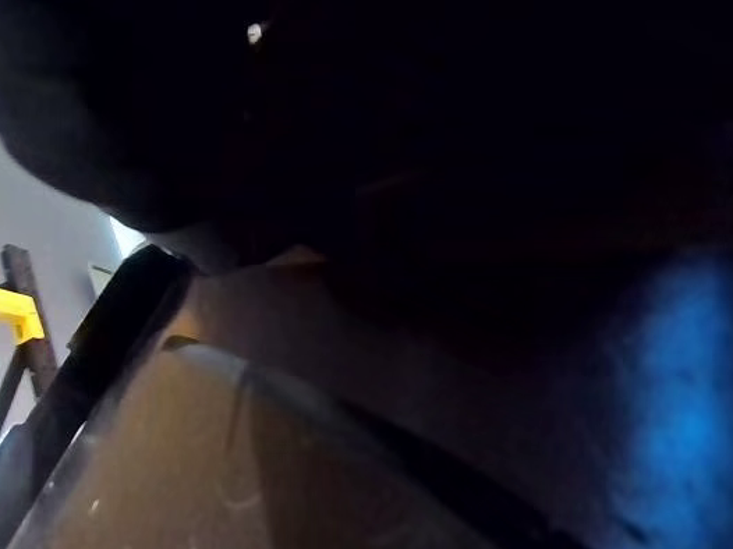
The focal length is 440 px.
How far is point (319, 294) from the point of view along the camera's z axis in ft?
0.269

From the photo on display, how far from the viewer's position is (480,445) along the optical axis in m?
0.062

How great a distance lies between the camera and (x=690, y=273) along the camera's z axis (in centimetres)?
6.0

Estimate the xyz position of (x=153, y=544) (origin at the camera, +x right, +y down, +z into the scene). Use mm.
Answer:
(-43, 55, 86)

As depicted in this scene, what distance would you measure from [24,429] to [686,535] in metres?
0.133

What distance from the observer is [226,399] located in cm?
8.4

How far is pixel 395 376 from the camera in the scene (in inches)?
2.81

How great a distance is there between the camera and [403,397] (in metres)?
0.069

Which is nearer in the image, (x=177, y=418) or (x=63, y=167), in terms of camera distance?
(x=63, y=167)

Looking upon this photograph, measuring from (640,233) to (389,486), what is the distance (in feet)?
0.161

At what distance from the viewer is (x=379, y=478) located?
6.3cm

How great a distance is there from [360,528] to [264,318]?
0.043 m

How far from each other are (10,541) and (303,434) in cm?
8.4

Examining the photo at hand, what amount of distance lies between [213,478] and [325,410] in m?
0.026

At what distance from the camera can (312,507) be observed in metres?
0.065

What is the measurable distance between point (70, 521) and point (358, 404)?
0.078m

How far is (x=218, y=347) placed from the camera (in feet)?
0.299

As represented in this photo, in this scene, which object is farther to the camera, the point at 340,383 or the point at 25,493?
the point at 25,493

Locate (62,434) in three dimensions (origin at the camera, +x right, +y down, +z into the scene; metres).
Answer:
(-0.079, 0.042, 0.109)

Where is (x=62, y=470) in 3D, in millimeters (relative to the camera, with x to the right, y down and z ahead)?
(-76, 49, 103)
